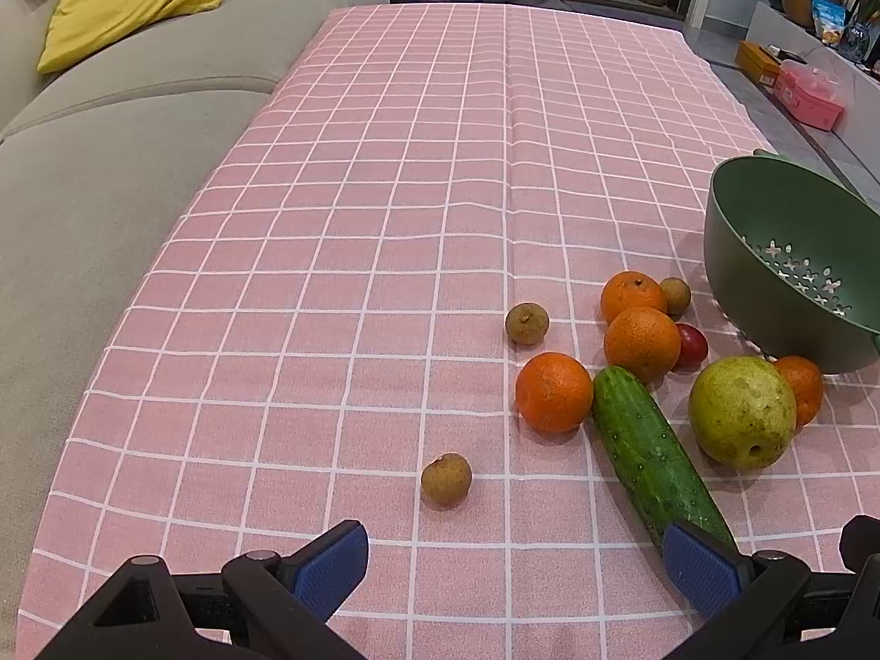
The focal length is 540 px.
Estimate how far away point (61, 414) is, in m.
0.272
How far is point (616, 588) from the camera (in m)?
0.256
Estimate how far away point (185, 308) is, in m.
0.327
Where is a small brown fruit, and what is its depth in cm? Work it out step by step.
Location: (446, 478)
Edge pixels: (446, 453), (446, 507)
Size in the image = 507 − 453 = 54 px
True size ≈ 2.8 cm
Depth = focal length × true size ÷ size in the image = 540 × 2.8 ÷ 54 = 28.0 cm
